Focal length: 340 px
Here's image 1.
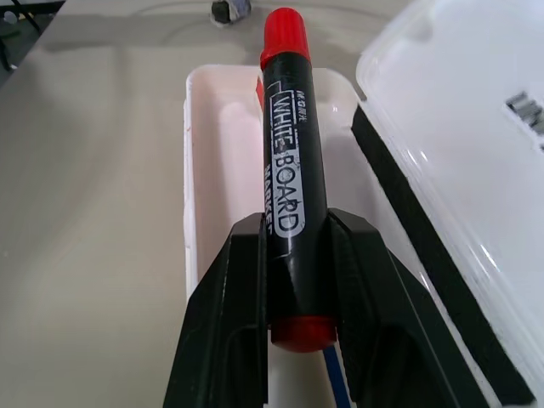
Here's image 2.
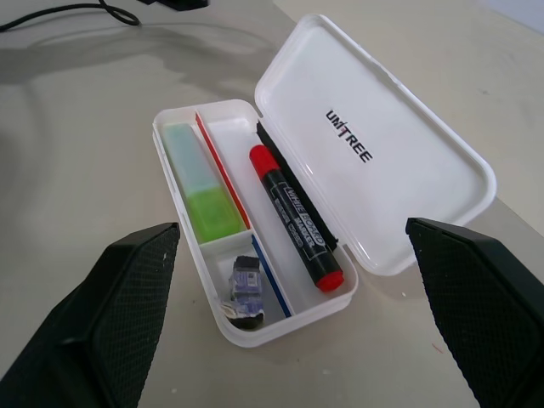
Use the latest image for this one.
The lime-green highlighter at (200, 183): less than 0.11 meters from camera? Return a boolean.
False
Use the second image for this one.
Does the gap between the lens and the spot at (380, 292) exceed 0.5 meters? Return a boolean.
False
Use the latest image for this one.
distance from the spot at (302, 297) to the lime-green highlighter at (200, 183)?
Just about 0.107 meters.
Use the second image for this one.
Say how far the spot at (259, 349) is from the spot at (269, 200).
Best guess: 0.112 meters.
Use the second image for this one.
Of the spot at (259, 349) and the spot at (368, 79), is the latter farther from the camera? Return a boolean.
True
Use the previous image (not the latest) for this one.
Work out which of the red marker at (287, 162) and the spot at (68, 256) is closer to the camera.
The red marker at (287, 162) is nearer the lens.
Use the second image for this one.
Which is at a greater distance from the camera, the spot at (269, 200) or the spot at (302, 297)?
The spot at (269, 200).
